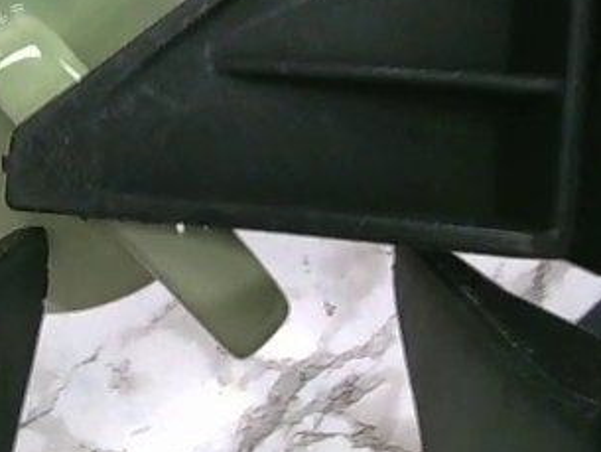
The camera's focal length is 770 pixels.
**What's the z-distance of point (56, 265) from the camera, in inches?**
5.8 inches

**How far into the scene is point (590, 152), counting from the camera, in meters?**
0.104 meters

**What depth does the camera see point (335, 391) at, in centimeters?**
45.6 centimeters

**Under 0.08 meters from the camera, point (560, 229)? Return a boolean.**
false

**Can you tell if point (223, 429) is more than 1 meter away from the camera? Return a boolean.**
false

